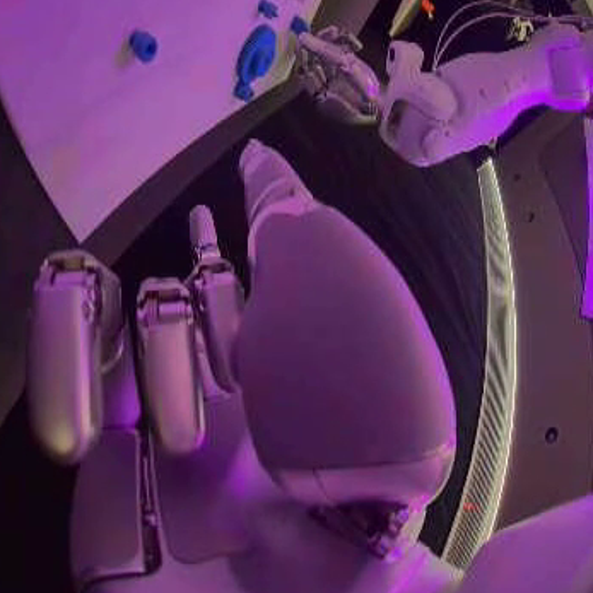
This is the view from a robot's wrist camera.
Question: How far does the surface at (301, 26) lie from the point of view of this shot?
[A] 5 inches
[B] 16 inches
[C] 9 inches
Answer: C

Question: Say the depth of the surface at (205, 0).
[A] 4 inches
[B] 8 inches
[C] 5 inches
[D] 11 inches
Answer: A

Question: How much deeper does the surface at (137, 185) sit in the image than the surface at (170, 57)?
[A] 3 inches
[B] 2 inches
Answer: A

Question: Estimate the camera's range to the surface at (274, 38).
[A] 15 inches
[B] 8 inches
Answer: B

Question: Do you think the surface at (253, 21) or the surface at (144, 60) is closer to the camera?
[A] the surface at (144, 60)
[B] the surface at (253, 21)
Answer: A

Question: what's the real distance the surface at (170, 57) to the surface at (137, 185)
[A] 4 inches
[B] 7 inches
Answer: A

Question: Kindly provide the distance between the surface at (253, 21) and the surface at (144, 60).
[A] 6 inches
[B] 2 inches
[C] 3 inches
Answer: A

